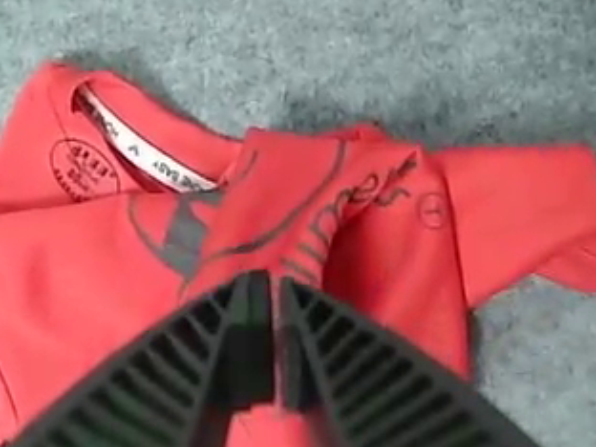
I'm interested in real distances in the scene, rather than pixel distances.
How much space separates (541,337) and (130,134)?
16.8 cm

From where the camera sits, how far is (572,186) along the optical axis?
263 mm

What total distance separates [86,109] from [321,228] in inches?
5.14

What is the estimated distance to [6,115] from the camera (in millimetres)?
357

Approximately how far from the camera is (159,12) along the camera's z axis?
0.339 metres

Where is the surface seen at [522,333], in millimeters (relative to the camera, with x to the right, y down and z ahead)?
(76, 37, 296)

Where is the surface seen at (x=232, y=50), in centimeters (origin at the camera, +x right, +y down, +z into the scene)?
(-2.6, -6.7, 33.0)

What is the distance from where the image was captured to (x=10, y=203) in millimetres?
341

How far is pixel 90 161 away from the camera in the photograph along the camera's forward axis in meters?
0.332

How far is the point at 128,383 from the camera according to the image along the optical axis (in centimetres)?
10.8

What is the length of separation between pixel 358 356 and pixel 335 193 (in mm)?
139

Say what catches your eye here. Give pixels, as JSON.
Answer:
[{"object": "crumpled red shirt", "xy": [289, 264]}]

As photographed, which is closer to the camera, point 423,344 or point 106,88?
point 423,344

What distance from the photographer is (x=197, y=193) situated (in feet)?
1.008

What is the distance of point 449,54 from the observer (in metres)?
0.306

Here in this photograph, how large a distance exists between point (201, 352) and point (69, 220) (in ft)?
0.725

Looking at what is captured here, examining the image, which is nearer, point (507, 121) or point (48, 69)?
point (507, 121)

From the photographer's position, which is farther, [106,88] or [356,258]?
[106,88]
